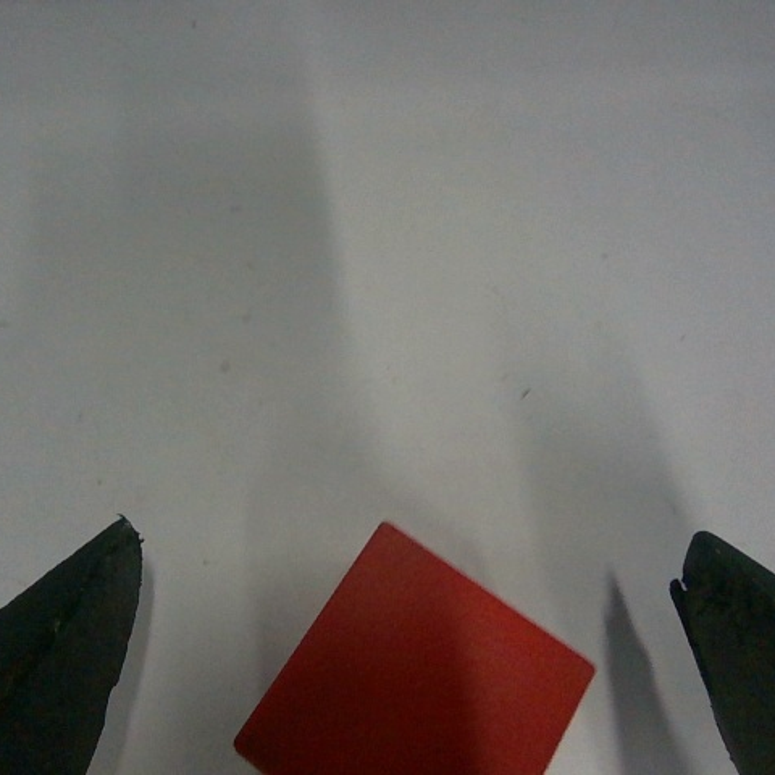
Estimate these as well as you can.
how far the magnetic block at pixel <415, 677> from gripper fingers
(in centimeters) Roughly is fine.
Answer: 2
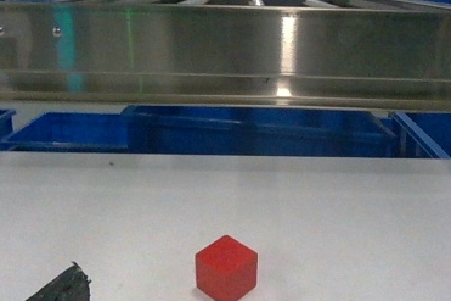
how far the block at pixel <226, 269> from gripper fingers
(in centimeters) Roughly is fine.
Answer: 27
